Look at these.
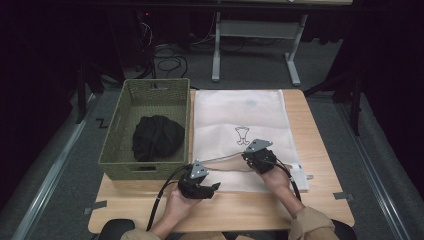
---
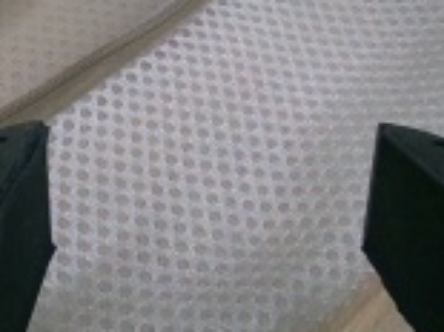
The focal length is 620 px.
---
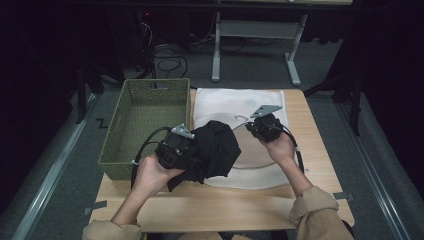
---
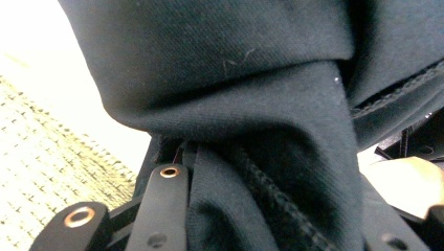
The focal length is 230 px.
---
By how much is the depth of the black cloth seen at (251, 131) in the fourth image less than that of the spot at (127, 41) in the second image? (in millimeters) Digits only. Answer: 89
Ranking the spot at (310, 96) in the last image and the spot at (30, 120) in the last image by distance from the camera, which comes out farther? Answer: spot at (30, 120) in the last image
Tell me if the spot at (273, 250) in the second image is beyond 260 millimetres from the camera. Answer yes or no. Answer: no
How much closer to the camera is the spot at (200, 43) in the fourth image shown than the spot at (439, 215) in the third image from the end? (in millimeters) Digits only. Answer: 26
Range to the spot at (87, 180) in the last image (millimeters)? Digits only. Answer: 226
